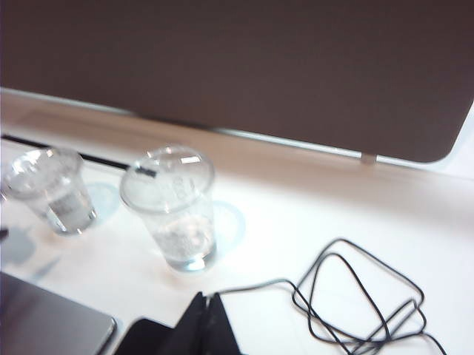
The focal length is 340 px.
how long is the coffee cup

0.116 m

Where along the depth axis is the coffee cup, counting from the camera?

0.410 m

